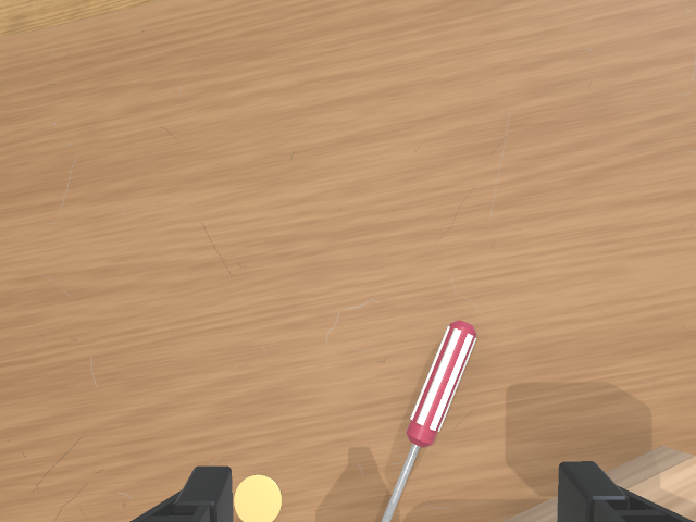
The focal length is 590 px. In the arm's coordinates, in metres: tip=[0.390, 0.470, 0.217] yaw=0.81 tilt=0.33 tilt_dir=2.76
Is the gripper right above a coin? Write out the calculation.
Coin: at (258, 499)
Where the gripper would land: (410, 432)
Offset right in the picture ~ -0.079 m
Offset up in the picture ~ -0.034 m
Picture right, in the arm's axes = (cos(yaw), sin(yaw)) = (cos(0.81), sin(0.81)) = (0.689, 0.724)
Picture up, in the arm's axes = (-sin(yaw), cos(yaw)) = (-0.724, 0.689)
Move = offset right * picture right + offset up * picture up = -0.079 * (0.689, 0.724) + (-0.034) * (-0.724, 0.689) = (-0.030, -0.081) m
Goal = tip + move = (0.390, 0.470) + (-0.030, -0.081) = (0.360, 0.389) m
Length of the move = sqrt((-0.030)**2 + (-0.081)**2) = 0.086 m
Lined up (within 0.02 m)? 0.086 >= 0.02, so no
